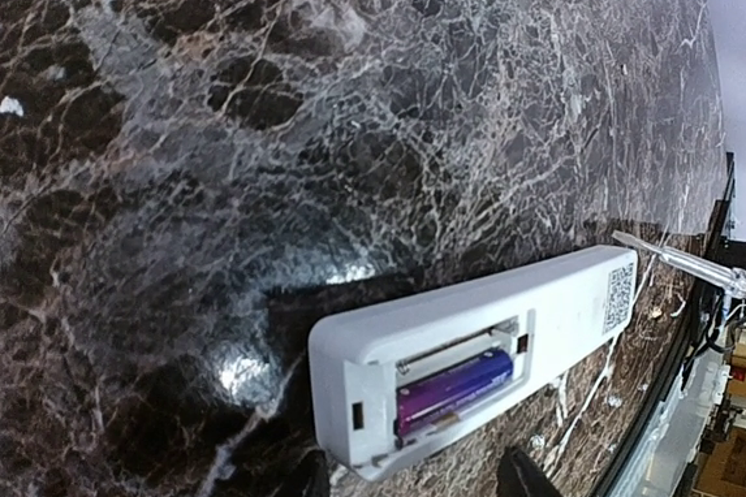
Operator: If you nudge a selection box from the QR code at column 620, row 279 to the purple battery at column 440, row 393 on this image using arrow keys, do you press right or left?
Robot: left
Operator: A time-of-flight sensor at the camera times light round trips. Which gives the shorter round trip: the purple battery at column 440, row 393 or the QR code at column 620, row 279?
Robot: the purple battery
Operator: During a right-to-left gripper sweep in the camera's view, is the QR code at column 620, row 279 reached after or before the gripper's present spot?
Robot: before
